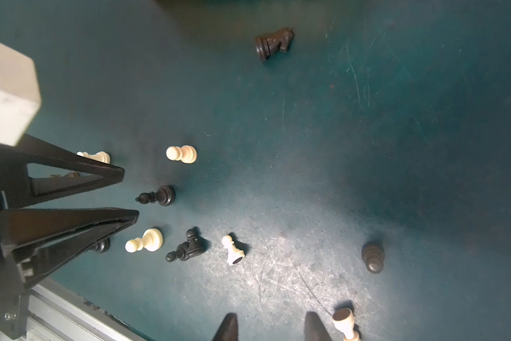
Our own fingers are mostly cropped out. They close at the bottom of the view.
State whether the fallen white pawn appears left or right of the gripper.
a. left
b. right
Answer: b
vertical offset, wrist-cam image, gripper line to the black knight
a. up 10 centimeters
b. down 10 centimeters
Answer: a
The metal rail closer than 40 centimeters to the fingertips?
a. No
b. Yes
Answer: b
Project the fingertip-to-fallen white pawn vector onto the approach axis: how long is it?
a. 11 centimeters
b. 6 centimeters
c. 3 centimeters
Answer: b
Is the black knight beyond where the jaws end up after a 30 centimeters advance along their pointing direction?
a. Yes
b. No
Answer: b
